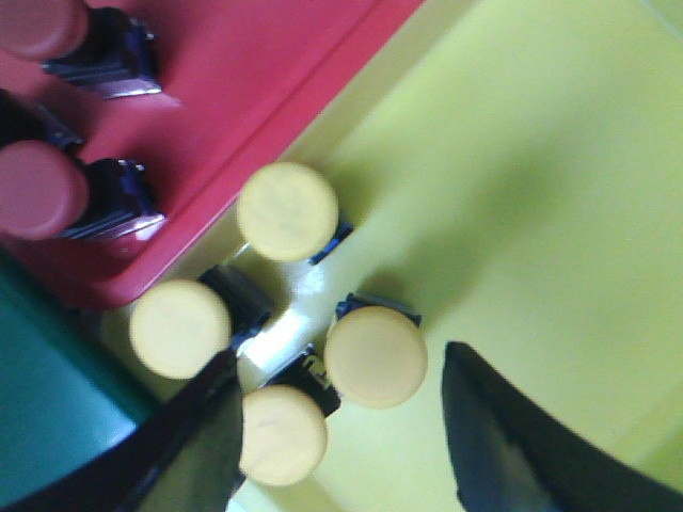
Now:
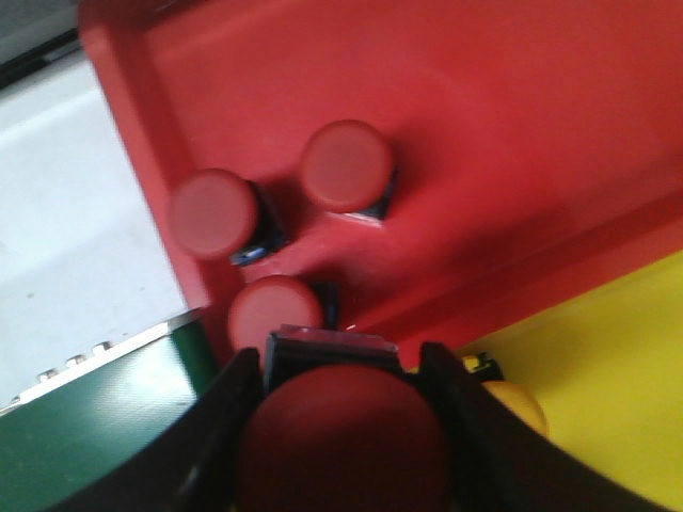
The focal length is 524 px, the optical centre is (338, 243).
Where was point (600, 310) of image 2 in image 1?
[400, 100]
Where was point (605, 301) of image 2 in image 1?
[402, 89]
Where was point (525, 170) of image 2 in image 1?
out of view
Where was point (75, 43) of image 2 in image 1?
out of view
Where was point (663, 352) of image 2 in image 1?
[472, 117]
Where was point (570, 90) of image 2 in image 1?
out of view
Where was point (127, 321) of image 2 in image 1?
out of view
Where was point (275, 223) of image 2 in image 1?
[50, 126]
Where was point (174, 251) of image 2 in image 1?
out of view
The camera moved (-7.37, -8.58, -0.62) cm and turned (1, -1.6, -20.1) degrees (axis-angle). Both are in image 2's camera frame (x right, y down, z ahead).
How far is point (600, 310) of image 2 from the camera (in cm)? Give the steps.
In image 1: (400, 100)
Lens distortion: small
With the camera's turn undone = (400, 100) rotated by (-1, 1.6, 20.1) degrees = (458, 141)
Shift in y = 141 - 310 = -169 px
Pixels from centre = 141 - 243 = -102 px
Depth = (focal length * move down - pixels from centre * move ahead) / shift = (524 * (-8.58) - (-102) * (-0.62)) / (-169) = (-4495.92 - 63.24) / (-169) = -4559.16 / (-169) = 27.0 cm
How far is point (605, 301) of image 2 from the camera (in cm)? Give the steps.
In image 1: (402, 89)
Lens distortion: small
With the camera's turn undone = (402, 89) rotated by (-1, 1.6, 20.1) degrees = (464, 132)
Shift in y = 132 - 301 = -169 px
Pixels from centre = 132 - 243 = -111 px
Depth = (focal length * move down - pixels from centre * move ahead) / shift = (524 * (-8.58) - (-111) * (-0.62)) / (-169) = (-4495.92 - 68.82) / (-169) = -4564.74 / (-169) = 27.0 cm
